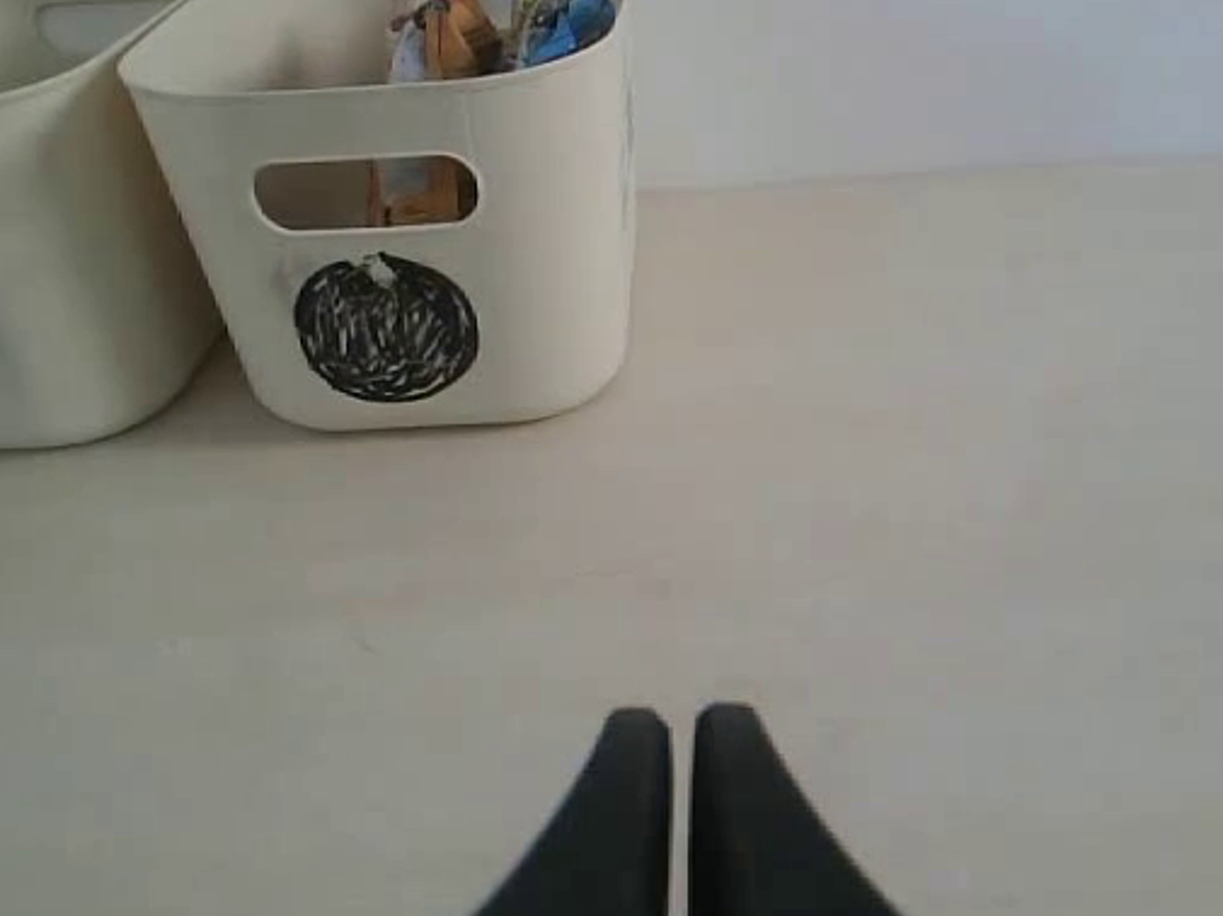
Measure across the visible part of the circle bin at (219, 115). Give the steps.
Real size ≈ 16.6 cm
Edges: (173, 188), (630, 178)
Size in pixels = sqrt((630 - 173)^2 + (188 - 178)^2) = 457 px
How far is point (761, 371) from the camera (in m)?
0.505
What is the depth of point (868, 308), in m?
0.545
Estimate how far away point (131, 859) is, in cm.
32.2
